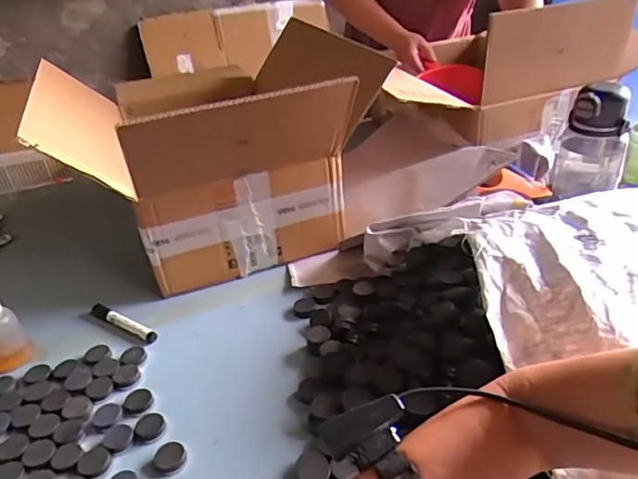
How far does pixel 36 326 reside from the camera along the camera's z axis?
2.617 feet

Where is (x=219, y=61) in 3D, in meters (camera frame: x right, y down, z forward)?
(-0.449, -0.800, 2.321)

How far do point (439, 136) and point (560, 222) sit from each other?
0.47 meters

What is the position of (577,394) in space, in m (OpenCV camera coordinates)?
(0.181, 0.109, 0.362)

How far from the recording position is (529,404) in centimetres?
39.1

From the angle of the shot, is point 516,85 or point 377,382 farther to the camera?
point 516,85

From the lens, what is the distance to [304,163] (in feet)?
2.60

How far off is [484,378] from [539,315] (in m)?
0.09

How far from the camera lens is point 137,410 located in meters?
0.62

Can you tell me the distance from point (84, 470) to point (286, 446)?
8.60 inches

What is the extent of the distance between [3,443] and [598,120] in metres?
0.89

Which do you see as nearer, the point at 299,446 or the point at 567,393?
the point at 567,393

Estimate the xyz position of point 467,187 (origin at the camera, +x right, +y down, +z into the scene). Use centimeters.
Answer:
(23.5, -8.1, 81.4)

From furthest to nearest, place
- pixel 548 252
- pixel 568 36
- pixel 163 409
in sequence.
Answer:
pixel 568 36 → pixel 163 409 → pixel 548 252

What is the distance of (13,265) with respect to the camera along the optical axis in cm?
98.3

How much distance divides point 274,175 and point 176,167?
16.4cm

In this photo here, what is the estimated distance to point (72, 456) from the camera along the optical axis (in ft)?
1.88

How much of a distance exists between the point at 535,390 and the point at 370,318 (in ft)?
1.06

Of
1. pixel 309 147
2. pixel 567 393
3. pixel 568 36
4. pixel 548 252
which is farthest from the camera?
pixel 568 36

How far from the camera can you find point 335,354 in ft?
2.15

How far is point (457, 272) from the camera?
0.69 metres

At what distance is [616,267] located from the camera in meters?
0.56
